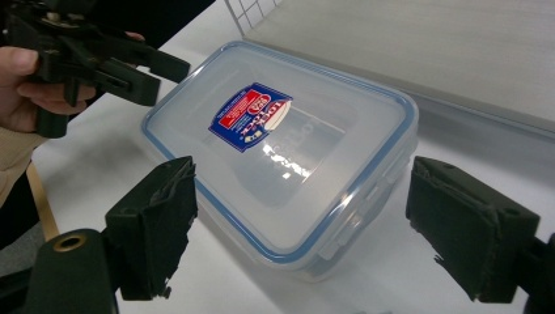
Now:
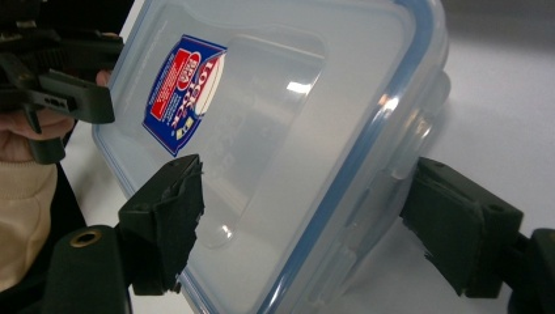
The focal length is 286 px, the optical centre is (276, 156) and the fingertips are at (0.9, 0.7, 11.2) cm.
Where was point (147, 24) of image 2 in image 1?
[217, 66]
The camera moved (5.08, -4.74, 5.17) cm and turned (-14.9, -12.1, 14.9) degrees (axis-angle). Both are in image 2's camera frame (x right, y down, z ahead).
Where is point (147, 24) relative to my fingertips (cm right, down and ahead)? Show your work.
Same point in image 1: (217, 66)
Lens distortion: small
With the camera's turn undone = (217, 66) rotated by (14.9, 12.1, -14.9) degrees = (242, -7)
Disparity in x = 242 - 147 = 95 px
Pixels from centre = 242 - 276 = -34 px
Depth = (focal length × move right - pixels from centre × move ahead) / disparity = (286 × 5.08 - (-34) × 5.17) / 95 = (1452.88 - (-175.78)) / 95 = 1628.66 / 95 = 17.1 cm
Right of the camera ≈ -7.9 cm
Down from the camera ≈ -8.1 cm
Offset = (right, down, depth) - fingertips = (-7.9, -8.1, 17.1) - (0.9, 0.7, 11.2) = (-8.8, -8.8, 5.9) cm
Between the fingers? no
